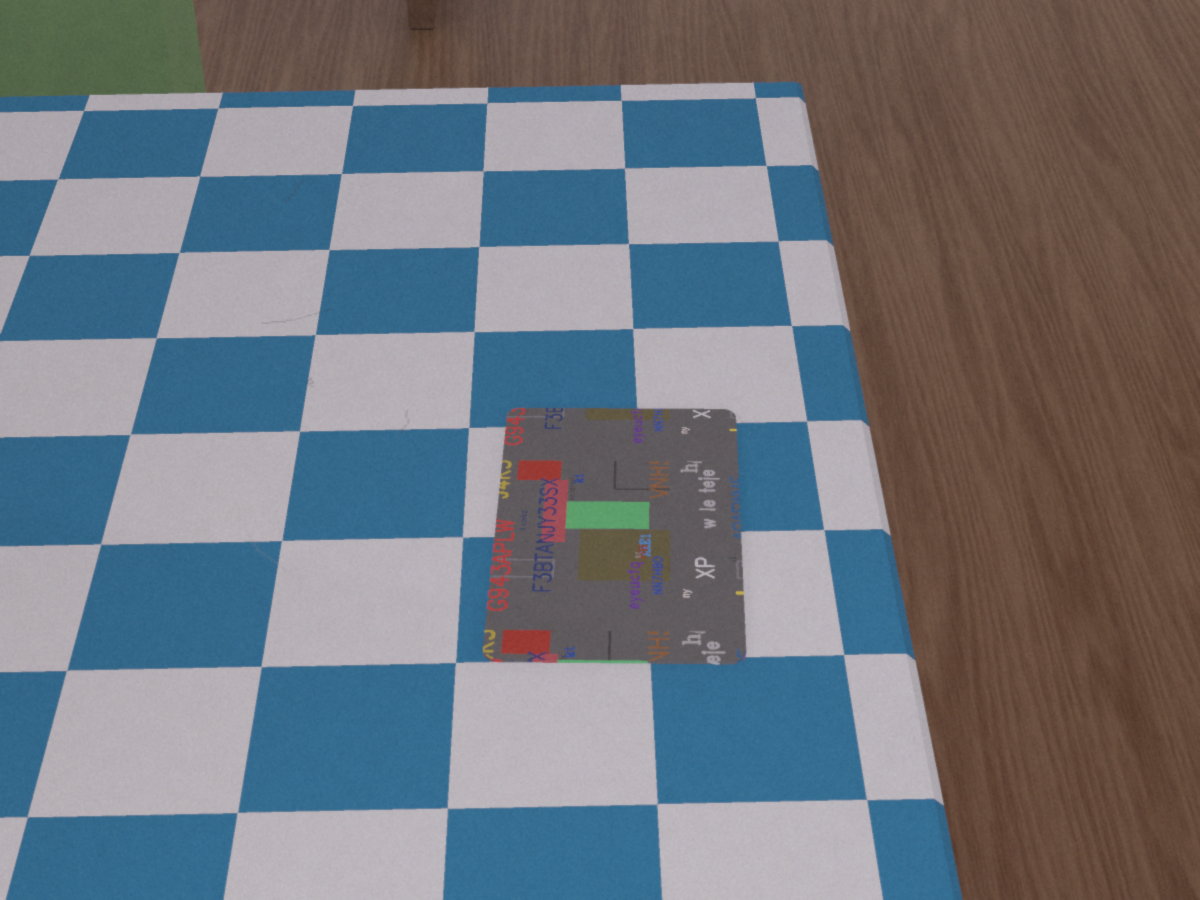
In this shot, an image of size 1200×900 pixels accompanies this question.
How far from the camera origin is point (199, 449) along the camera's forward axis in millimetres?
479

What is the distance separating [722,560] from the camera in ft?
1.458

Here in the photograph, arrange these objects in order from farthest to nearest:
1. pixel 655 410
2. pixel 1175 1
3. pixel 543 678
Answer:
pixel 1175 1 > pixel 655 410 > pixel 543 678

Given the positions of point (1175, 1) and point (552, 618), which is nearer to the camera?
point (552, 618)

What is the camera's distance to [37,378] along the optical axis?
0.502 metres

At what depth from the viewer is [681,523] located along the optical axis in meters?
0.455

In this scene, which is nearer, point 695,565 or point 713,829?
point 713,829

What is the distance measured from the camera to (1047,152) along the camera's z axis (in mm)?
2447

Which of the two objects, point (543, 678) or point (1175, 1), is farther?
point (1175, 1)

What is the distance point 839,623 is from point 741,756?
0.044 meters

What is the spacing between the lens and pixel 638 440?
1.570ft

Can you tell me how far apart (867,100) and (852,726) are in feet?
7.283

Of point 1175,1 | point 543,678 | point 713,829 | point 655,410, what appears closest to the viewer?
point 713,829

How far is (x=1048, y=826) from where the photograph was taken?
1.616m

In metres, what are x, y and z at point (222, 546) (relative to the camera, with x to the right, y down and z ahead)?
(-0.083, 0.021, 0.452)

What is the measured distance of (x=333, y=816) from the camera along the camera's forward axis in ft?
1.277

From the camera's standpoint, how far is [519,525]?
0.455 meters

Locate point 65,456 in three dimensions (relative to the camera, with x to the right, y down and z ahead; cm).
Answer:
(-12.4, 0.2, 47.8)

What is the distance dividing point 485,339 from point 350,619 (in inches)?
4.14

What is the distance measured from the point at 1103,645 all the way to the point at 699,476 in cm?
138.3

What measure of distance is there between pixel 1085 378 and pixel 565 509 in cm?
170.4

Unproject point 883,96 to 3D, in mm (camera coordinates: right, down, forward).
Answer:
(352, -439, 2561)

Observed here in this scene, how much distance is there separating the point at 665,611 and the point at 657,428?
6.3 cm
